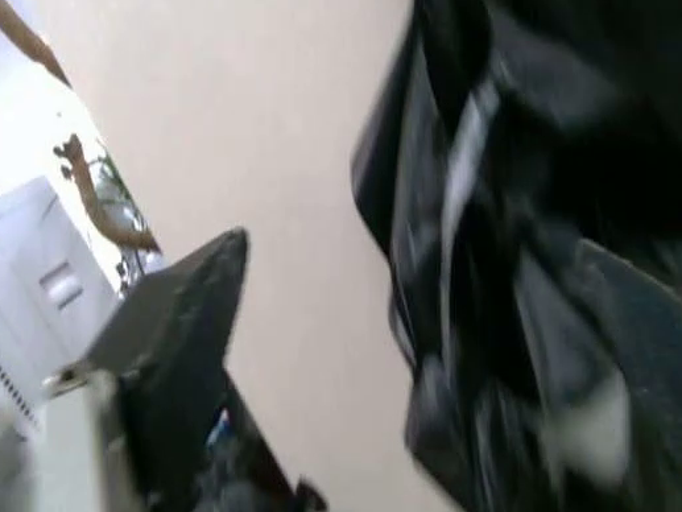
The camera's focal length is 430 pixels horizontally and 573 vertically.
Range to the pack at pixel (573, 123)? (in inches)
11.2 inches.

Which one is more distant from the lens: the surface at (348, 141) or the surface at (395, 157)?
The surface at (348, 141).

Would you say the surface at (108, 293) sits under 20 inches away from the camera?
No.

What depth would a depth sensor at the camera report for the surface at (7, 349)? (in inches)
41.3 inches.

How far back from the lens is the surface at (90, 226)? (in inches)
48.0 inches.

